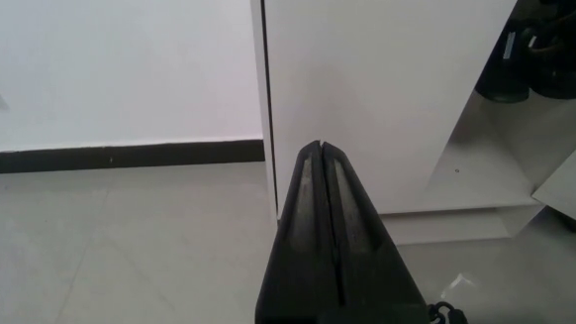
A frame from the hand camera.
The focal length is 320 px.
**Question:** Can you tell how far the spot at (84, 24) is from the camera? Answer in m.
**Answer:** About 0.507m from the camera.

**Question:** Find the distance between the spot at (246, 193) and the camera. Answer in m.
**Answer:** Around 0.672m.

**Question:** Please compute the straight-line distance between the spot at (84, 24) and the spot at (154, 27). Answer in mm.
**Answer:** About 108mm.

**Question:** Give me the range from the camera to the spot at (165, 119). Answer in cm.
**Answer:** Around 64.0cm.

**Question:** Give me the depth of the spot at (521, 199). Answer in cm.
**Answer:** I'd estimate 50.9cm.

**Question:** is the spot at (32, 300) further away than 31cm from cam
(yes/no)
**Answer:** Yes

